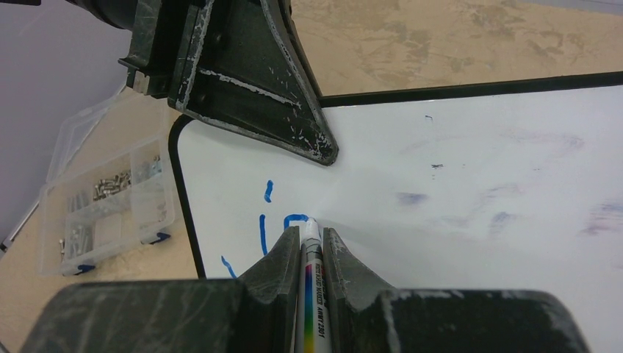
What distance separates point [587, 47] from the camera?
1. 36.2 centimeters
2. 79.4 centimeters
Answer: 1
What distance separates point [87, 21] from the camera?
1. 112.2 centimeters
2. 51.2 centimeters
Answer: 2
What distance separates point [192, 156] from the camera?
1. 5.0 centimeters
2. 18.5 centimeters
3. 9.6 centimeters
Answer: 2
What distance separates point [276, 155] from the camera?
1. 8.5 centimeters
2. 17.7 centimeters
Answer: 2
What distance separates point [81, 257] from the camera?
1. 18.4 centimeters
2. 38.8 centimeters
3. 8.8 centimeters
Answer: 2
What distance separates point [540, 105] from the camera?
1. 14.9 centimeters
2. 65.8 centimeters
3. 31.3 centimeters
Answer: 1
